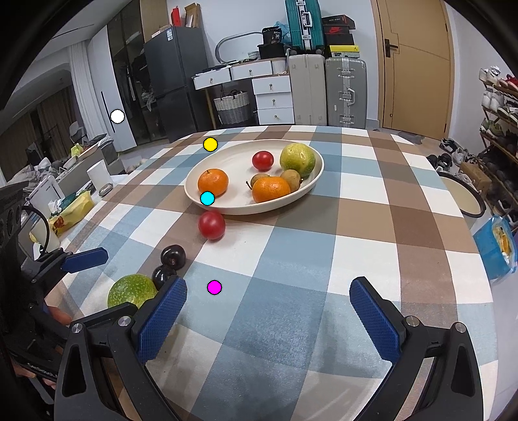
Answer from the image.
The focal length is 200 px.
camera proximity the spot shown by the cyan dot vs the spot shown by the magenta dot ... The spot shown by the magenta dot.
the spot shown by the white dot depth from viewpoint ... 89 in.
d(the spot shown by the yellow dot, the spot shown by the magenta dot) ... 16 in.
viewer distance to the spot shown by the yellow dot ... 18 in.
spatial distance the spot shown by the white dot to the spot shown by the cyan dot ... 143 in.
